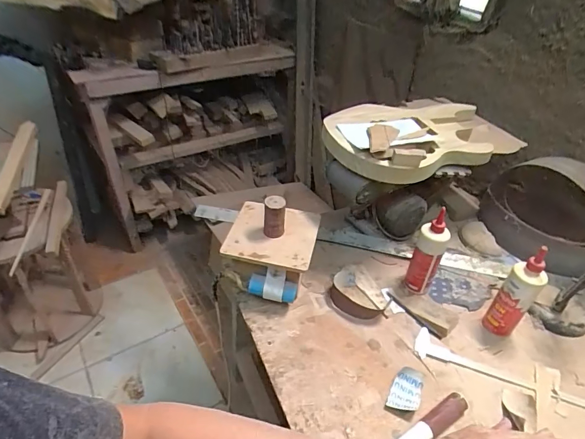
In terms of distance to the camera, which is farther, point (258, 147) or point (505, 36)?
point (258, 147)

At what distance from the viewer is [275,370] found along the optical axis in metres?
0.778

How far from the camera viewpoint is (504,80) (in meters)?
1.186

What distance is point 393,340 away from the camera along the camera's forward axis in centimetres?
84.9

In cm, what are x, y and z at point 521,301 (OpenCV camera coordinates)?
(48.3, 17.4, 80.0)

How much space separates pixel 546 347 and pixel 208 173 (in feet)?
5.193

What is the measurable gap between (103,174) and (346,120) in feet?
4.530

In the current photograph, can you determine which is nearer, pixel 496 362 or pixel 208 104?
pixel 496 362

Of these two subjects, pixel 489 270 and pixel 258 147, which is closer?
pixel 489 270

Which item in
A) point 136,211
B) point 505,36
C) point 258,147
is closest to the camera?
point 505,36

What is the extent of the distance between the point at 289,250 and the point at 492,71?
89.3 centimetres

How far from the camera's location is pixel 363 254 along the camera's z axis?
3.490 feet

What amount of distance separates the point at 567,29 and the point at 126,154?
1.561 metres

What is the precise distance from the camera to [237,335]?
1.321 metres

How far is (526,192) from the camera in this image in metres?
1.213

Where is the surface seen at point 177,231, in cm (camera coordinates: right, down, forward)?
(-62.3, 6.8, 206.7)

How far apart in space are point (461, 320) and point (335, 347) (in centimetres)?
31.7

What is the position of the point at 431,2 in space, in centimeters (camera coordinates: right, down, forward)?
(43.8, -68.4, 119.6)

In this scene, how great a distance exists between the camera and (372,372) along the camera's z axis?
787 millimetres

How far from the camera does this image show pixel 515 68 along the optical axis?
1137mm

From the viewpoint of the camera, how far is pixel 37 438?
9.78 inches

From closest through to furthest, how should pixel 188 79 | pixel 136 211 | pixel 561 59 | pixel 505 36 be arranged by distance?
pixel 561 59 → pixel 505 36 → pixel 188 79 → pixel 136 211

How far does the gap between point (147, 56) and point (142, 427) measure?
1386 mm
